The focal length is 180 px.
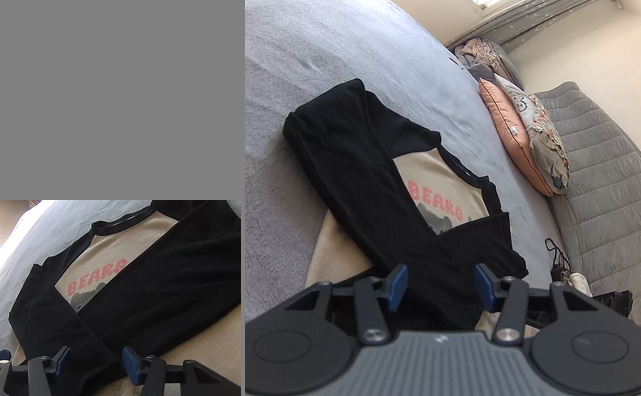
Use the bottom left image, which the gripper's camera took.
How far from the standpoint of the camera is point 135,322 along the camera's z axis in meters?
0.174

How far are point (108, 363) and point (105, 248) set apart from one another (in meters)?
0.205

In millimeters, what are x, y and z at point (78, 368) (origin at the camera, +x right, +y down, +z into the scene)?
(-39, 68, 163)

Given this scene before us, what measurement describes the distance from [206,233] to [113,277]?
136 mm

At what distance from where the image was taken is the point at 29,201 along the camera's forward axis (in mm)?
2111

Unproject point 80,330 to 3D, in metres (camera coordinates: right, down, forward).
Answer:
(-0.046, 0.038, 0.208)

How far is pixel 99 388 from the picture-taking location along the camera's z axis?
0.475 feet

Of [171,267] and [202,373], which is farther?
[171,267]

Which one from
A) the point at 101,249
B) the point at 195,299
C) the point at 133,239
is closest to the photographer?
the point at 195,299

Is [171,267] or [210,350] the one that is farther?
[171,267]

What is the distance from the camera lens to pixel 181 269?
182 mm

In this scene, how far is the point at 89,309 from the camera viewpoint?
0.226 metres

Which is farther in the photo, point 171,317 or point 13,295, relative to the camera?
point 13,295

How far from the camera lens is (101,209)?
1.391ft

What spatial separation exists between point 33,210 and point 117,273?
57.79 inches

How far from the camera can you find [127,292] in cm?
20.4

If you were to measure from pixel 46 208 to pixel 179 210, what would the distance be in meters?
1.036

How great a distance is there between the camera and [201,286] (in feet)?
0.519

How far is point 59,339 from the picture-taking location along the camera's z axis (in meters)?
0.206

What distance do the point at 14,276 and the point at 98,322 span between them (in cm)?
48.6

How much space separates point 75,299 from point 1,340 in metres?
0.243

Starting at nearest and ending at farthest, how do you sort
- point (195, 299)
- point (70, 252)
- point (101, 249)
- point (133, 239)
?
point (195, 299), point (133, 239), point (101, 249), point (70, 252)

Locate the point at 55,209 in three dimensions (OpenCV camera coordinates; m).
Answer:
(-0.314, -0.447, 0.792)
